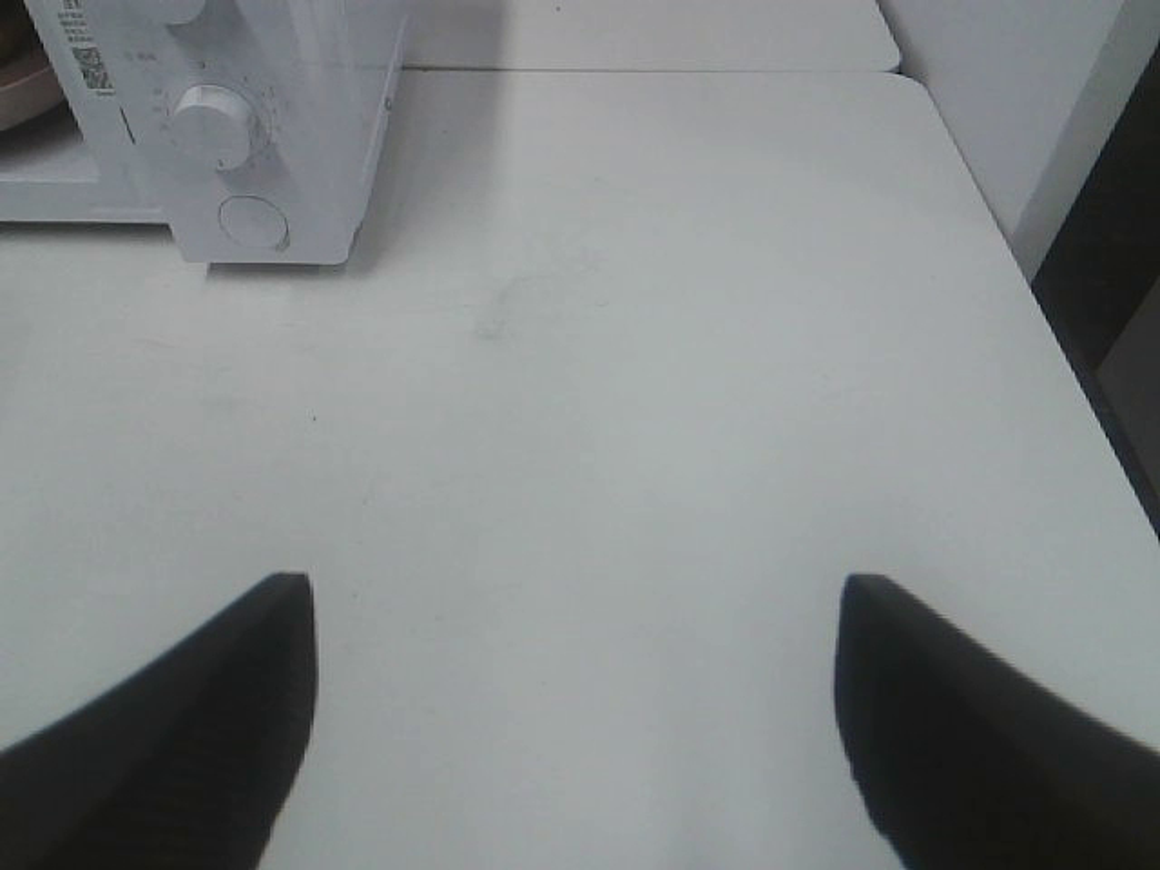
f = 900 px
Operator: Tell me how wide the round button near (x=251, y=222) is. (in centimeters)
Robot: 3.5cm
